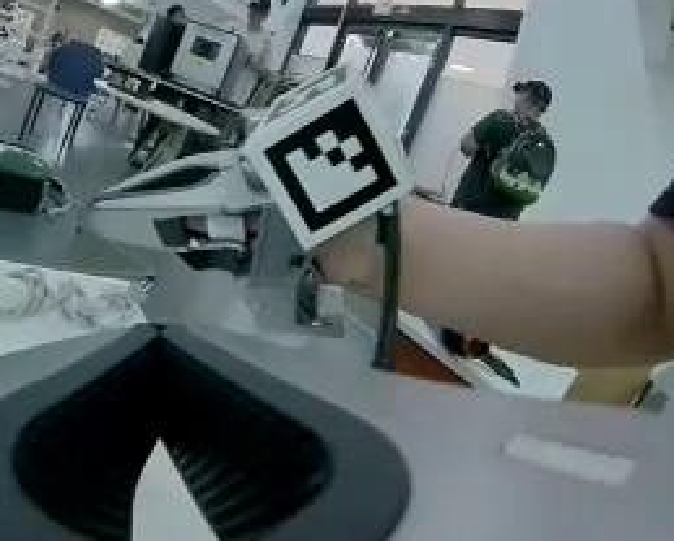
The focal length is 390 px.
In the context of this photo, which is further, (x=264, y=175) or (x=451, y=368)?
(x=451, y=368)

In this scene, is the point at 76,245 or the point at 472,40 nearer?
the point at 76,245

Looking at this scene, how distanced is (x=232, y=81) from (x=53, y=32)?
3.62 metres

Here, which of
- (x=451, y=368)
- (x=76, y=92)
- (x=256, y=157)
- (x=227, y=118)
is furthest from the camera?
(x=227, y=118)

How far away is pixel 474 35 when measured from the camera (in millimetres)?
3823

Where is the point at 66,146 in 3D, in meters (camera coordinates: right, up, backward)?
(-1.777, 0.765, -2.123)

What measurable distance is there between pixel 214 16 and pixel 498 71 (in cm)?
404.1

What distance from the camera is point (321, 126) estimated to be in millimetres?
183

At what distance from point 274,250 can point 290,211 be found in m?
0.03

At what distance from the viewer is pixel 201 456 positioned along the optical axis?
100 mm

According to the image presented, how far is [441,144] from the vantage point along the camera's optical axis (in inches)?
161.25

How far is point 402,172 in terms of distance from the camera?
0.20m

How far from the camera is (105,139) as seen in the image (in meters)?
2.86

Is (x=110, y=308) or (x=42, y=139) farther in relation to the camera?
(x=42, y=139)

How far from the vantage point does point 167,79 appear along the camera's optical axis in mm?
2180

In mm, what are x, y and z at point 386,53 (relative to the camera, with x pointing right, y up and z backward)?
(735, 2429, -4378)

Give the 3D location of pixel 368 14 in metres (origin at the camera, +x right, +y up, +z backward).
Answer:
(0.615, 3.032, -4.413)

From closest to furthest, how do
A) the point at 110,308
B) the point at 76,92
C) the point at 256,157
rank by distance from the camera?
the point at 256,157 < the point at 110,308 < the point at 76,92

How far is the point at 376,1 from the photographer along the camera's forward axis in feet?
14.39

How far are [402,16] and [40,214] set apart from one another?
4430 mm

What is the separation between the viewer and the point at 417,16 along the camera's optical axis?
13.369 feet

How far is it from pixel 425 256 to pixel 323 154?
0.09m

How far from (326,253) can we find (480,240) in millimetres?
91
